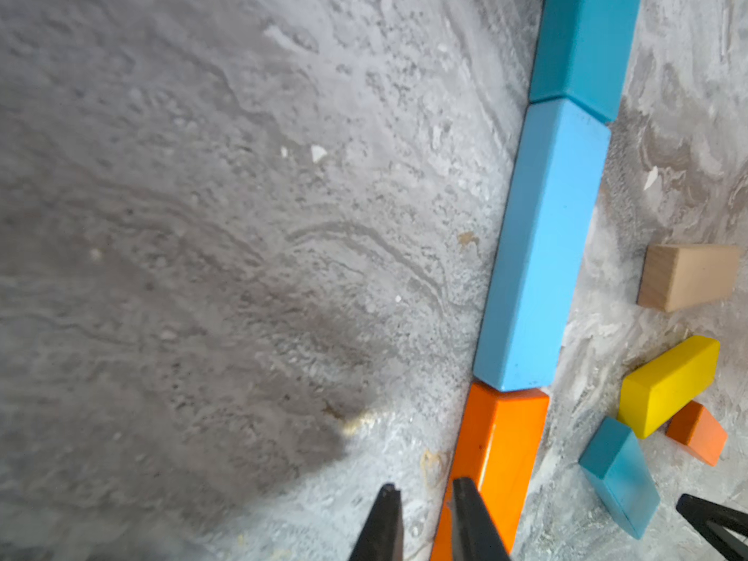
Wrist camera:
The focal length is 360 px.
Relative to where the gripper currently aims, the light blue bar seen at column 563, row 144 lies 4.1 cm right and 7.6 cm up.
The left/right gap between the gripper fingers and the orange block seen at column 696, row 428 measures 18.1 cm right.
Horizontally, the tan block seen at column 689, row 276 is offset from the gripper to the right.
Ignoring sideways offset, the tan block seen at column 689, row 276 is ahead of the fingertips along the approach axis by 10.1 cm.
With respect to the gripper tips, the lateral displacement of the yellow block seen at column 667, row 381 is 12.9 cm right.
Along the tool axis, the orange block seen at column 696, row 428 sits beyond the tool tip by 11.5 cm.
The approach depth from the fingertips to the yellow block seen at column 667, row 381 is about 9.0 cm.
